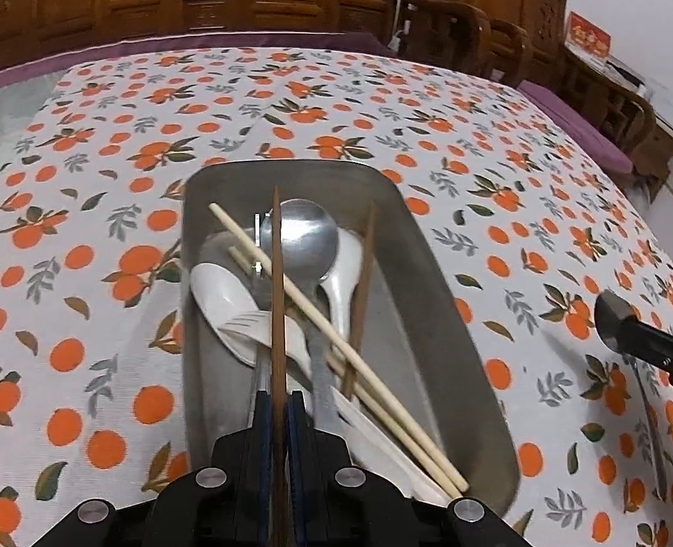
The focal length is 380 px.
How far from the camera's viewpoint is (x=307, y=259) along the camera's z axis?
0.650ft

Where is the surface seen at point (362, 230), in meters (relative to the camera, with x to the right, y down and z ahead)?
(0.017, -0.028, 0.251)

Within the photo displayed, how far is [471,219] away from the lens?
0.31 m

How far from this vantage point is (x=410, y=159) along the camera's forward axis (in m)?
0.36

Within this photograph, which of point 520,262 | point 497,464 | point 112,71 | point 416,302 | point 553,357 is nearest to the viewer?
point 497,464

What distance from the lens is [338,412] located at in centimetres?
16.0

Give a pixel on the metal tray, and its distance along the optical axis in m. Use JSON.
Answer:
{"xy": [437, 290], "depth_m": 0.187}

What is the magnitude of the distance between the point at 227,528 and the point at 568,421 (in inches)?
9.12

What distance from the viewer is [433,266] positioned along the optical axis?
0.621ft

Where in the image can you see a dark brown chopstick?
[276, 283]

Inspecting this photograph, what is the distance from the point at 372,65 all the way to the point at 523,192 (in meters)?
0.33

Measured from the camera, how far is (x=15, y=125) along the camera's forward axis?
315mm

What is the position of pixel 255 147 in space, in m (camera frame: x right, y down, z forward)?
(-0.068, -0.113, 0.319)

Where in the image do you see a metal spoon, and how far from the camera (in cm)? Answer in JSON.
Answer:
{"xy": [308, 236], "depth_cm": 19.9}

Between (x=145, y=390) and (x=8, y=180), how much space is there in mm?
265

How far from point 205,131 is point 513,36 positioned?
79.7cm

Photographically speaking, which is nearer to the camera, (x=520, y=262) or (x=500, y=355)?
(x=500, y=355)

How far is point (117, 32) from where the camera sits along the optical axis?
2.829ft

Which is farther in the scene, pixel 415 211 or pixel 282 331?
pixel 415 211

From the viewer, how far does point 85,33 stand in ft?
2.70
